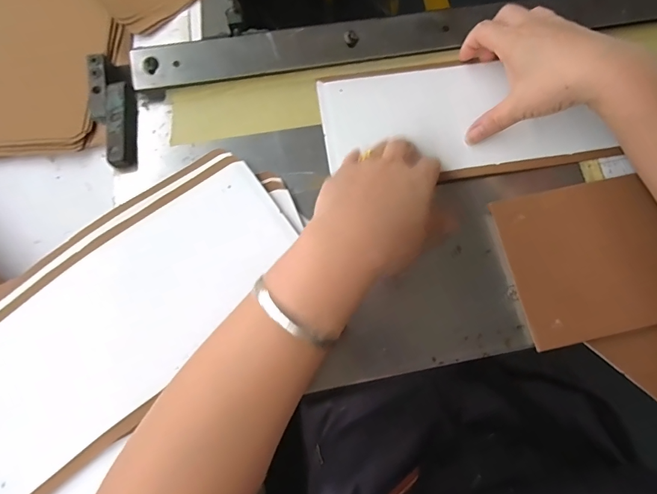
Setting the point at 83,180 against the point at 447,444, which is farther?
the point at 83,180

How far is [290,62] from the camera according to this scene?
371 mm

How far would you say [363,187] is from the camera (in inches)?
9.60

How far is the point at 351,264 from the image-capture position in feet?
0.73

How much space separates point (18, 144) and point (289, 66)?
36.2 cm

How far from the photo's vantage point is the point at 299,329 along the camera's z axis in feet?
0.70

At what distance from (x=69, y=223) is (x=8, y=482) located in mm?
266

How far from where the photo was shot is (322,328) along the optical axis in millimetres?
214

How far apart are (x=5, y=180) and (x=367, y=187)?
0.48 meters

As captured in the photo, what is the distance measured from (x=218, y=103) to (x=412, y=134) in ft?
0.60

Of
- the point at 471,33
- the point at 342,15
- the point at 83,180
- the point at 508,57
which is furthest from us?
the point at 342,15

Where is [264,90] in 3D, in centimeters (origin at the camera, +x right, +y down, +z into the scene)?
(-5.9, -14.7, 37.7)

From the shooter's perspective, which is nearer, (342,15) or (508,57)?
(508,57)

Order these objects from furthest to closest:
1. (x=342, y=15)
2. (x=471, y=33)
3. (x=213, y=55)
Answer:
1. (x=342, y=15)
2. (x=213, y=55)
3. (x=471, y=33)

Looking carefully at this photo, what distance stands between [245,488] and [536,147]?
0.35 meters

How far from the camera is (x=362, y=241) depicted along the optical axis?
228mm

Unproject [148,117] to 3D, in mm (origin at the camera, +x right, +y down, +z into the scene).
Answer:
(-163, -118, 378)

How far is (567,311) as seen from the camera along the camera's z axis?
1.000ft

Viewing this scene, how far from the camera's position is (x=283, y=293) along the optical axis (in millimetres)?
216

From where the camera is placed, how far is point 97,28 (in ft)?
1.74

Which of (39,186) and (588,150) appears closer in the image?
(588,150)

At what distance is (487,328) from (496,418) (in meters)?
0.16

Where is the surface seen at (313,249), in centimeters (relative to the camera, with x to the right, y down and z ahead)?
(-0.7, 0.1, 22.3)
